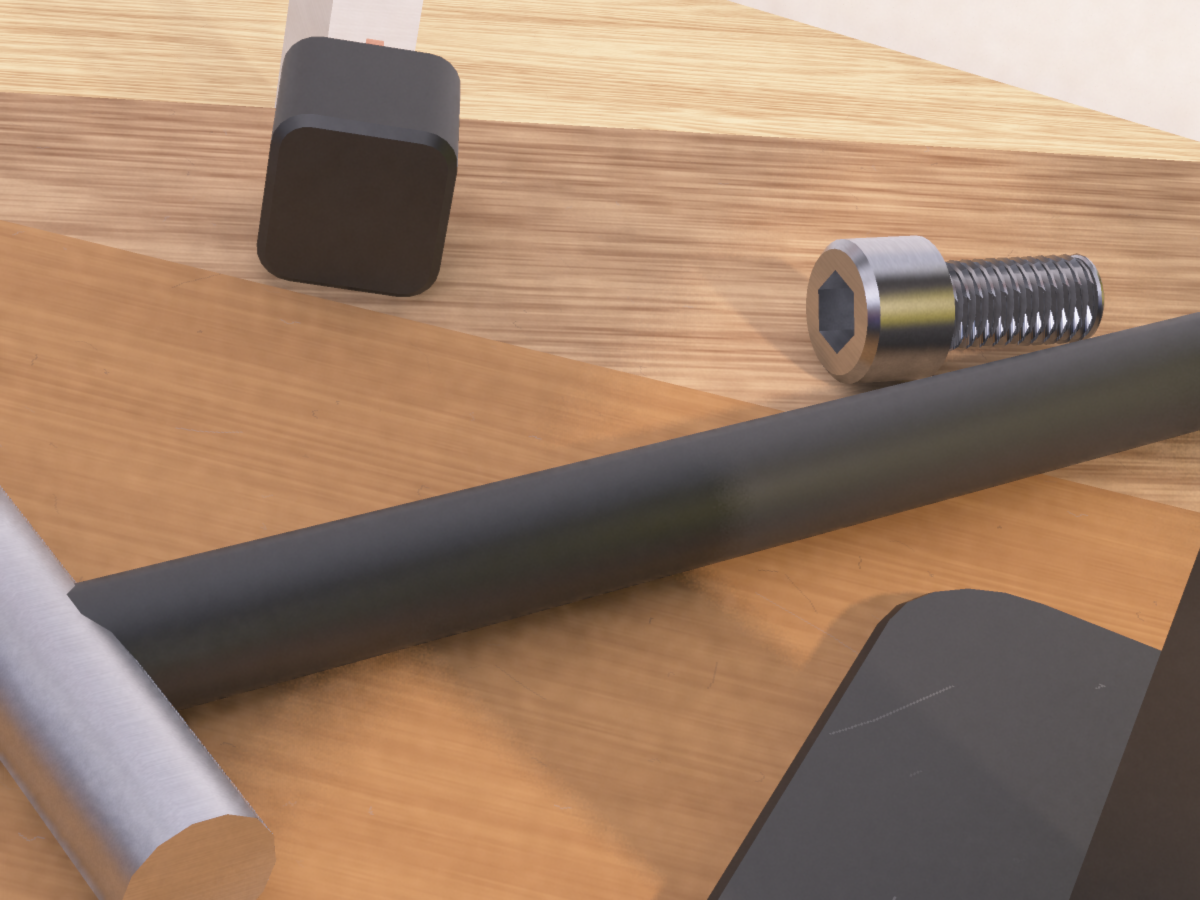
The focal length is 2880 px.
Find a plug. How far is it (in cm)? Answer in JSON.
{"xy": [360, 167], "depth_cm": 59.6}
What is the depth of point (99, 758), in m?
0.44
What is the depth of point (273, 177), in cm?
59.7
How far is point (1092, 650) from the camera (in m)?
0.54
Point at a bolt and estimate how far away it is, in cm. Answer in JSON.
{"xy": [939, 306], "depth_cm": 60.7}
